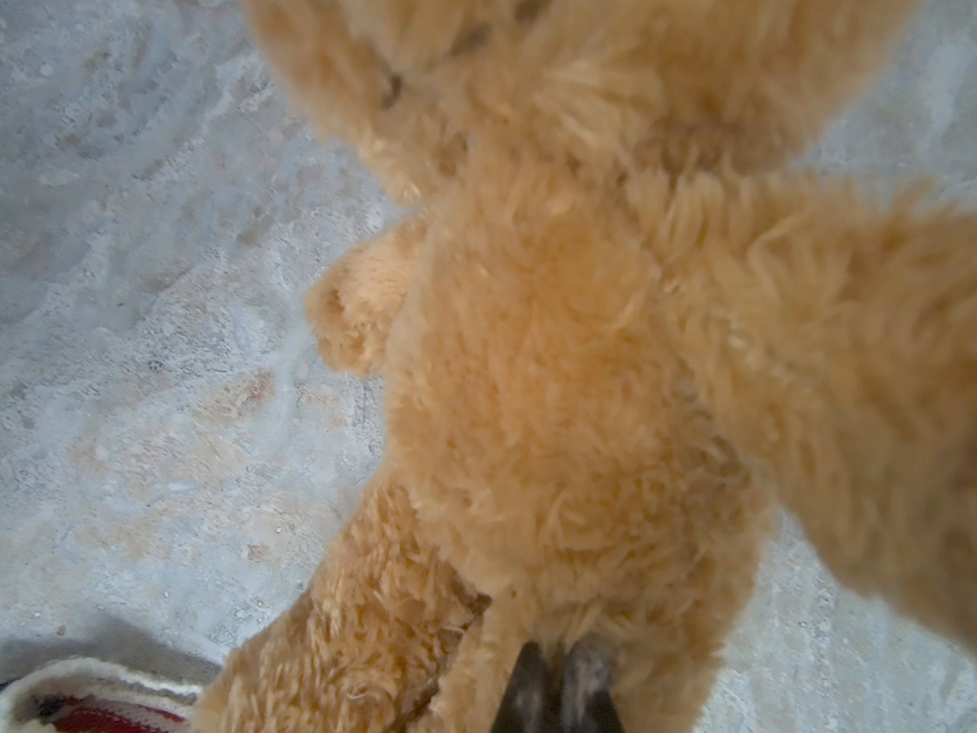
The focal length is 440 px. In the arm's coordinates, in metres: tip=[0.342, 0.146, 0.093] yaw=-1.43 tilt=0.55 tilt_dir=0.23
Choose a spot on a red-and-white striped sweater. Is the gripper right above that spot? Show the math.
Red-and-white striped sweater: at (78, 720)
Where the gripper would land: (554, 568)
Offset right in the image ≈ -0.179 m
Offset up in the image ≈ -0.049 m
Image right, in the arm's axes = (cos(yaw), sin(yaw)) = (cos(-1.43), sin(-1.43)) = (0.140, -0.990)
Image up, in the arm's axes = (-sin(yaw), cos(yaw)) = (0.990, 0.140)
Move = offset right × image right + offset up × image up = -0.179 × (0.140, -0.990) + (-0.049) × (0.990, 0.140) = (-0.074, 0.170) m
Target = tip + move = (0.342, 0.146) + (-0.074, 0.170) = (0.268, 0.316) m
Distance to move = √((-0.074)² + 0.170²) = 0.185 m
Lined up (within 0.02 m)? 0.185 ≥ 0.02, so no
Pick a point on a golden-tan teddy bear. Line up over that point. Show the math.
Golden-tan teddy bear: at (554, 365)
Where the gripper would land: (554, 568)
Offset right in the image ≈ 0.003 m
Offset up in the image ≈ 0.059 m
Image right, in the arm's axes = (cos(yaw), sin(yaw)) = (cos(-1.43), sin(-1.43)) = (0.140, -0.990)
Image up, in the arm's axes = (-sin(yaw), cos(yaw)) = (0.990, 0.140)
Move = offset right × image right + offset up × image up = 0.003 × (0.140, -0.990) + 0.059 × (0.990, 0.140) = (0.059, 0.005) m
Target = tip + move = (0.342, 0.146) + (0.059, 0.005) = (0.401, 0.151) m
Distance to move = √(0.059² + 0.005²) = 0.059 m
Already lined up (within 0.02 m)? 0.059 ≥ 0.02, so no
